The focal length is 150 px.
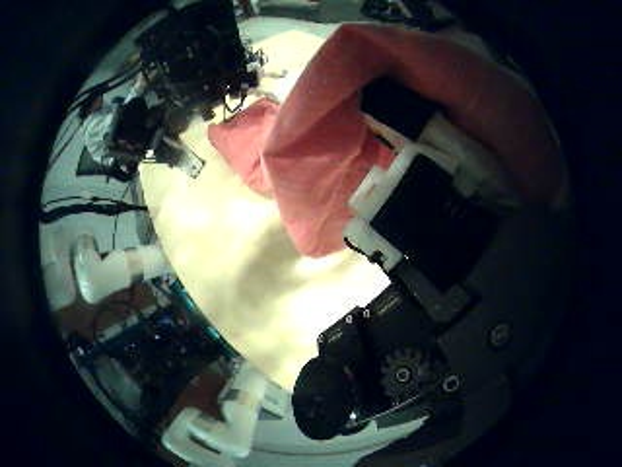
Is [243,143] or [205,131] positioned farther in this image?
[205,131]

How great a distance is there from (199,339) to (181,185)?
510 mm

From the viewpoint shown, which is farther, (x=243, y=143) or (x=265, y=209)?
(x=265, y=209)

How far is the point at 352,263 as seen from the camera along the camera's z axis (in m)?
0.258

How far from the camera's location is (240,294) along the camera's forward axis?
28.3cm

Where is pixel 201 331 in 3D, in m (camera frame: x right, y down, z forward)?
(-0.353, 0.342, 0.355)

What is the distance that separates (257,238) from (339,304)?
0.673 feet

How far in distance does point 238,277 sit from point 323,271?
0.177 m

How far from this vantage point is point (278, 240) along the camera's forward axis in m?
0.268

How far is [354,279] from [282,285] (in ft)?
0.454

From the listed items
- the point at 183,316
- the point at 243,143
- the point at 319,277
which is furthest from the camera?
the point at 183,316

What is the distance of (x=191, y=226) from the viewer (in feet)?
0.937

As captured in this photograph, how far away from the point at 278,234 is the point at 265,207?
0.058 meters

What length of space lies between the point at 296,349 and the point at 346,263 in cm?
23.7

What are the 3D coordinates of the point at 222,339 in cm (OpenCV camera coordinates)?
(-26.4, 34.4, 34.8)

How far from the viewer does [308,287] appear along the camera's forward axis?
26.9 centimetres

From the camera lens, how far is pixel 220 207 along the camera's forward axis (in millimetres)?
276

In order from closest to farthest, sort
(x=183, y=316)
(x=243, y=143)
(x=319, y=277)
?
(x=243, y=143)
(x=319, y=277)
(x=183, y=316)

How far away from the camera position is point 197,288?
294 mm

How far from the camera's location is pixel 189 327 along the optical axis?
1.158ft

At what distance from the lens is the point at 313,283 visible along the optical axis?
0.876 feet

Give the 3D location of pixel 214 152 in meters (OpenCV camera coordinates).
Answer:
(-0.203, -0.171, 0.267)

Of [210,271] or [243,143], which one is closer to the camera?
[243,143]
